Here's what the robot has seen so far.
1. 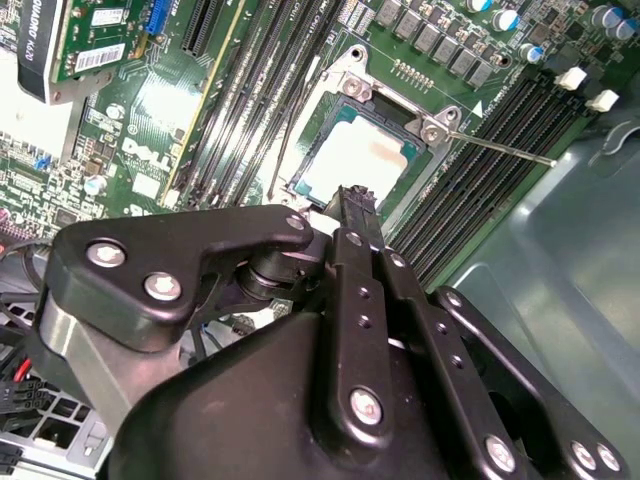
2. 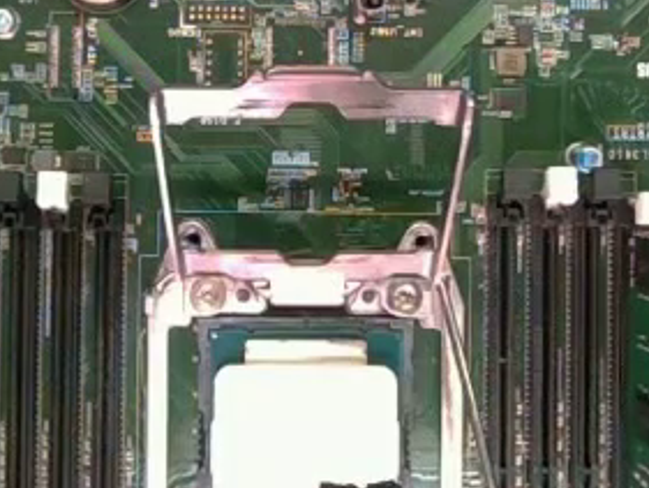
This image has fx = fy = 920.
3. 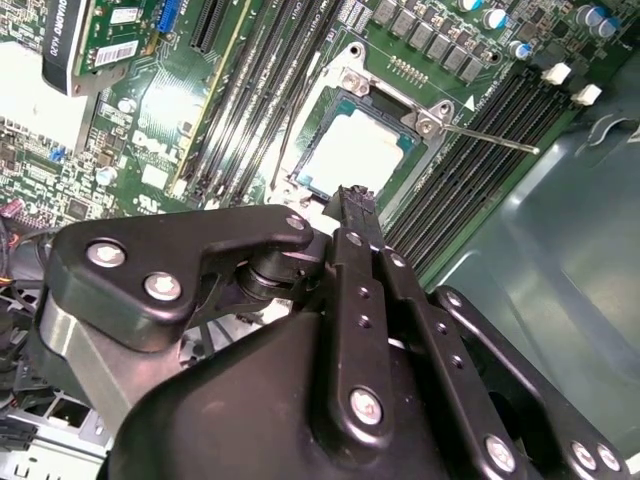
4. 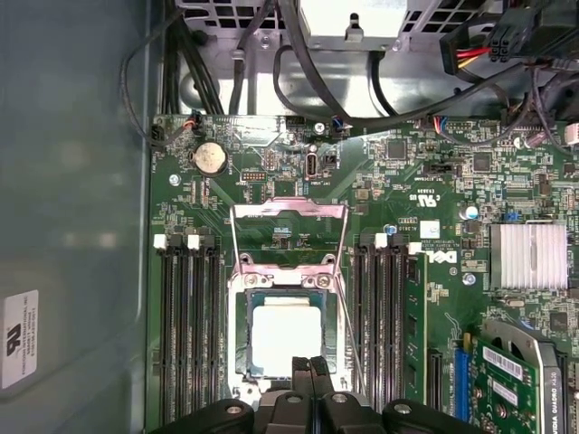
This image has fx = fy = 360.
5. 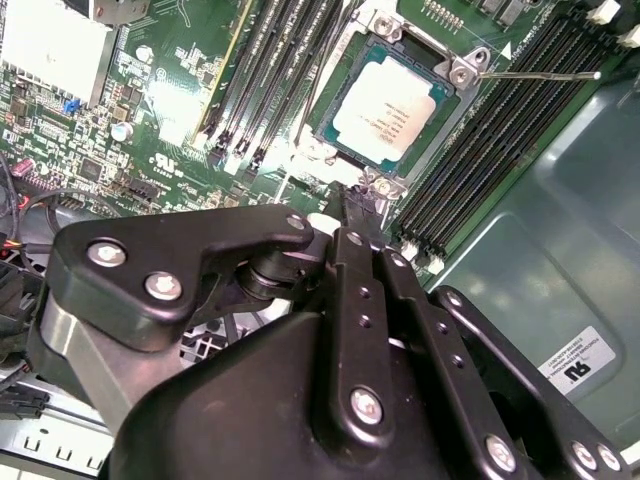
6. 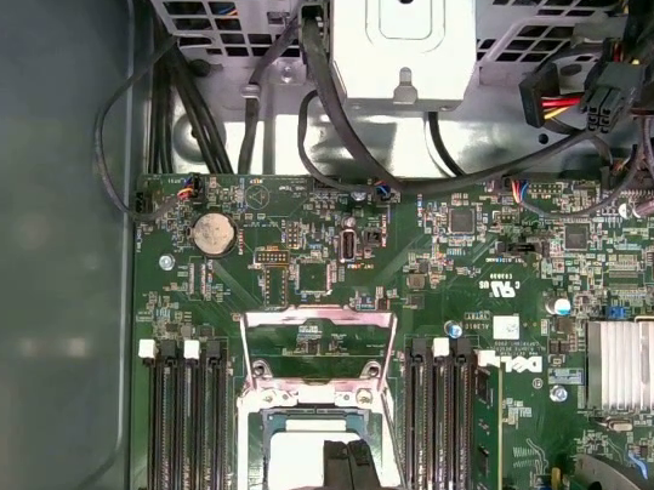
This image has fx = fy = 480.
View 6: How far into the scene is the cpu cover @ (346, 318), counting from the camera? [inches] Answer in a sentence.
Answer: The cpu cover @ (346, 318) appears at a camera distance of 9 inches.
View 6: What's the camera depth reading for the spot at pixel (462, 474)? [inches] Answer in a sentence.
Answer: The estimated depth of the spot at pixel (462, 474) from the camera is 9 inches.
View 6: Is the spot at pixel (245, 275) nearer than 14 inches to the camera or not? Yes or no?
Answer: yes
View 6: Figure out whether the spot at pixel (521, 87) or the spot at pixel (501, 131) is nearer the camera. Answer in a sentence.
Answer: The nearer to the camera, of the spot at pixel (501, 131) and the spot at pixel (521, 87), is the spot at pixel (521, 87).
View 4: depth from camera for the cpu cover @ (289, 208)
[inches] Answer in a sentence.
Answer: The camera sees the cpu cover @ (289, 208) at a depth of 9 inches.
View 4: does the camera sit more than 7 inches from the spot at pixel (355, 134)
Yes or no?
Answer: yes
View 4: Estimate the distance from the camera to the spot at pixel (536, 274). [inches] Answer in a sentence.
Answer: The camera sees the spot at pixel (536, 274) at a depth of 9 inches.
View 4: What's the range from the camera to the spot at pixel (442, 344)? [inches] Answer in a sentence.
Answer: The spot at pixel (442, 344) appears at a camera distance of 9 inches.
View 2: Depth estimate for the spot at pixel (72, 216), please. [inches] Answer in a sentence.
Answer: Relative to the camera, the spot at pixel (72, 216) sits at a depth of 8 inches.
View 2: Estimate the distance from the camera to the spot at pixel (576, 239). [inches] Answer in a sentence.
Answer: From the lens, the spot at pixel (576, 239) is about 9 inches away.
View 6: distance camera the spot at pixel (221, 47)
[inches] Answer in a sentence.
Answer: From the lens, the spot at pixel (221, 47) is about 9 inches away.
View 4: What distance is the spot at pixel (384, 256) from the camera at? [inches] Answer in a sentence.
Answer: Measured from the camera, the spot at pixel (384, 256) is 9 inches away.
